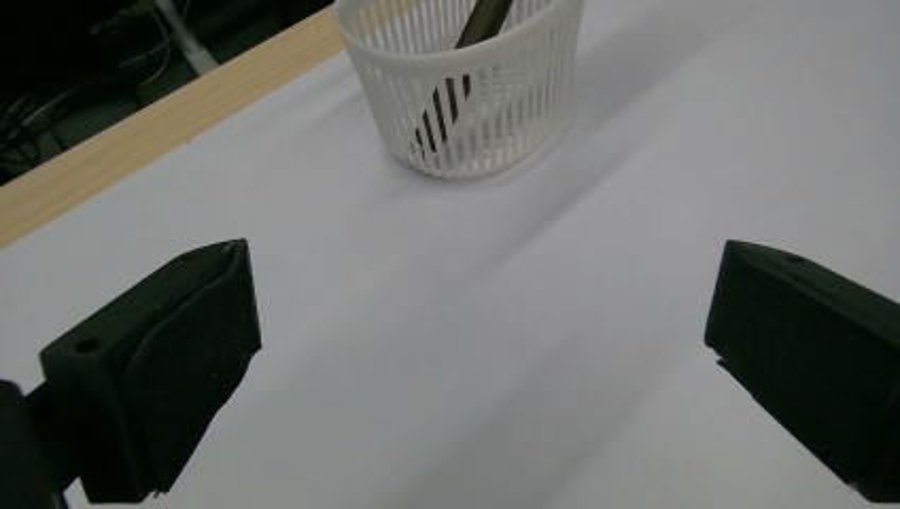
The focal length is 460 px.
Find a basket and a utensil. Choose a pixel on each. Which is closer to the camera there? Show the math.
Basket: pixel (468, 100), depth ≈ 21.5 cm
Utensil: pixel (482, 20), depth ≈ 24.6 cm
Comparison: 21.5 < 24.6
Closer: basket
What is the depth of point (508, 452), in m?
0.192
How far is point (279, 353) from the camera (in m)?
0.226
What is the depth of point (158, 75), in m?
1.420
